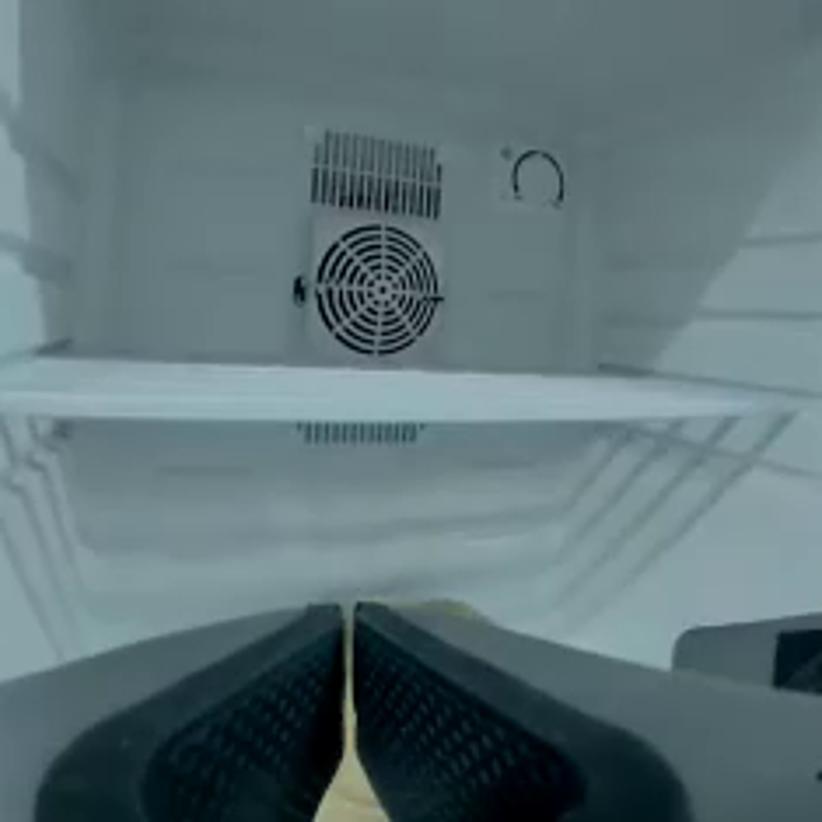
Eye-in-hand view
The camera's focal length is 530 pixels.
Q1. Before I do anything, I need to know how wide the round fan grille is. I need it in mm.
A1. 83 millimetres

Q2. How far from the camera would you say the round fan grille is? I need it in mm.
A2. 328 millimetres

